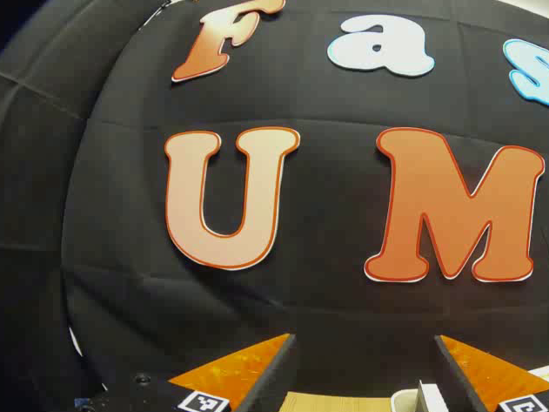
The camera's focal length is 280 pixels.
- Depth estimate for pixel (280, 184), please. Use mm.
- Roughly 519 mm.
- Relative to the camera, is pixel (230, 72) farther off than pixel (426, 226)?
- Yep.
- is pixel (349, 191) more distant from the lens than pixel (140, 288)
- Nope.
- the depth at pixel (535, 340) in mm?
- Roughly 356 mm.
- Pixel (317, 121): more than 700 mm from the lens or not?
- Nope.
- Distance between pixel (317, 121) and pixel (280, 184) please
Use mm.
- Roughly 150 mm.
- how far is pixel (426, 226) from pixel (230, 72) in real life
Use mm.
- Roughly 553 mm.
